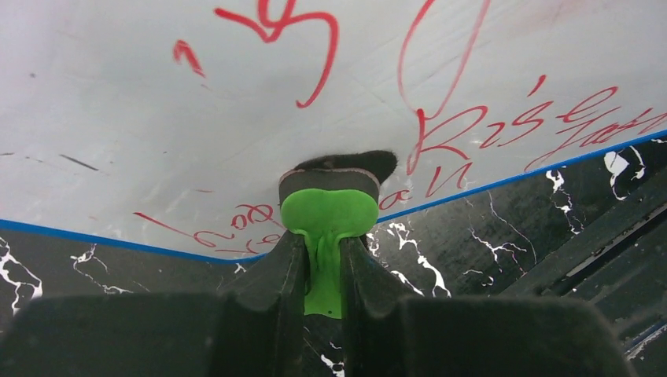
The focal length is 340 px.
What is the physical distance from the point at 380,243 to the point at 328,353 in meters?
0.09

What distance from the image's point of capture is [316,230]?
12.3cm

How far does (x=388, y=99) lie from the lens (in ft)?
0.34

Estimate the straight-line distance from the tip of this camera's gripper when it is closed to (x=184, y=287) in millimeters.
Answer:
136

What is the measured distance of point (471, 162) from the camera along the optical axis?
15.1 cm

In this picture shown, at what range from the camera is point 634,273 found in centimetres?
24.4

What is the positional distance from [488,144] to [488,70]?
4.6cm

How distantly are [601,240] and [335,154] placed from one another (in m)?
0.23

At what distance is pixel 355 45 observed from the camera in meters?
0.09

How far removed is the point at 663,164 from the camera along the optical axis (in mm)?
234

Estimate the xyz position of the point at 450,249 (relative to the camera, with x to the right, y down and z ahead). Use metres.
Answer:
(0.085, 0.040, 0.235)

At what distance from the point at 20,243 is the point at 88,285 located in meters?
0.05

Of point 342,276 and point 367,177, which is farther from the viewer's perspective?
point 367,177

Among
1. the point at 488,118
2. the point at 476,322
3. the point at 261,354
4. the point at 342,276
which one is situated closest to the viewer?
the point at 476,322

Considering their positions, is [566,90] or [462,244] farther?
[462,244]

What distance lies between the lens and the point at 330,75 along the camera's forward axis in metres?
0.09

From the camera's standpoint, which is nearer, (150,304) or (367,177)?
(150,304)

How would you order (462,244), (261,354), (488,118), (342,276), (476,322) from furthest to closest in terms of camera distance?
(462,244), (488,118), (342,276), (261,354), (476,322)

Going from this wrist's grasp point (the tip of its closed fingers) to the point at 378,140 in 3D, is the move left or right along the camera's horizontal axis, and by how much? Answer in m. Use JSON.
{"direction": "right", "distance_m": 0.021}

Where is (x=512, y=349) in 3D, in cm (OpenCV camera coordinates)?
(1.7, 1.4, 3.1)

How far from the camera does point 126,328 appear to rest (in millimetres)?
32

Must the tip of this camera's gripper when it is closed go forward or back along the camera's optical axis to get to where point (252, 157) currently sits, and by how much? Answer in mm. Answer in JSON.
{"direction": "back", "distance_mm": 32}

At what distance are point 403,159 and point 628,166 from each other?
0.20 m

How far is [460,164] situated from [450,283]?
119mm

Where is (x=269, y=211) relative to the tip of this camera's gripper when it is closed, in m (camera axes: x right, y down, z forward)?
(-0.024, -0.009, 0.005)

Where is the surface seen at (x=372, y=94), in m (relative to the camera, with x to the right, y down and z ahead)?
(0.013, -0.029, 0.101)

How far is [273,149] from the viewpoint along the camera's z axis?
116 mm
